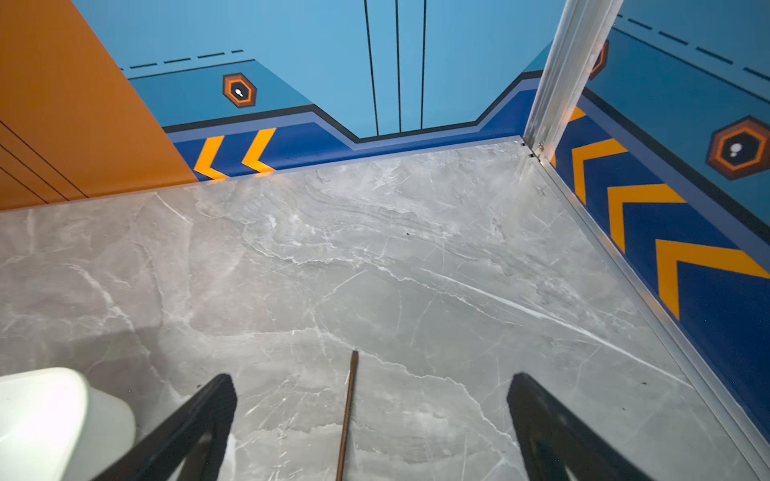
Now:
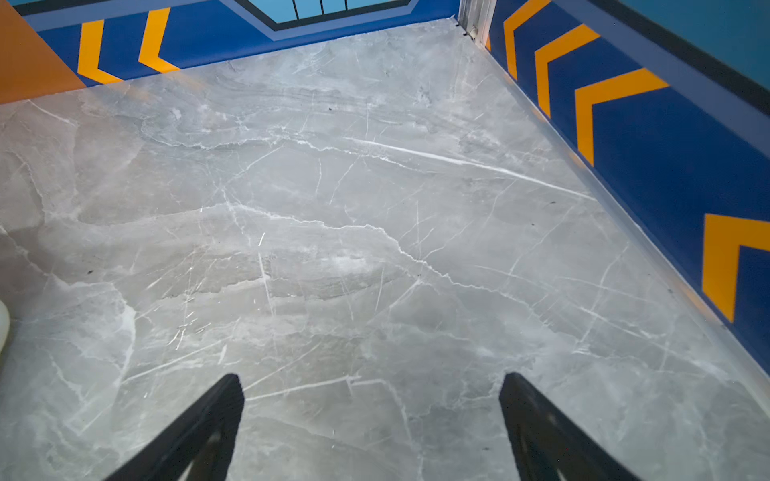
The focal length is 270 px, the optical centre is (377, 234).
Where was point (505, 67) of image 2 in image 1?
[573, 189]
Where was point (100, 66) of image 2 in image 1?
[212, 166]
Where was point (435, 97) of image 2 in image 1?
[508, 232]
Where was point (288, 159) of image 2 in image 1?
[370, 286]
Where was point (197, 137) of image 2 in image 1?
[290, 249]
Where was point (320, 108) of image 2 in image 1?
[399, 231]
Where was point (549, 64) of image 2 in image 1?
[624, 204]
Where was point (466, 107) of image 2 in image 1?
[541, 248]
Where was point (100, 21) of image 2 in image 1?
[221, 136]
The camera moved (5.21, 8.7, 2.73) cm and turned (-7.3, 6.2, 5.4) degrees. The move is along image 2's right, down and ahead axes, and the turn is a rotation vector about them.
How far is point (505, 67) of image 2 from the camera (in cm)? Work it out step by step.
In image 1: (573, 189)
Lens distortion: small, but non-square pixels can throw off triangulation
Depth ~ 39.6 cm
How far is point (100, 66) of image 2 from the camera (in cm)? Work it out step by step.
In image 1: (212, 166)
Lens distortion: small, but non-square pixels can throw off triangulation
Depth ~ 37.3 cm
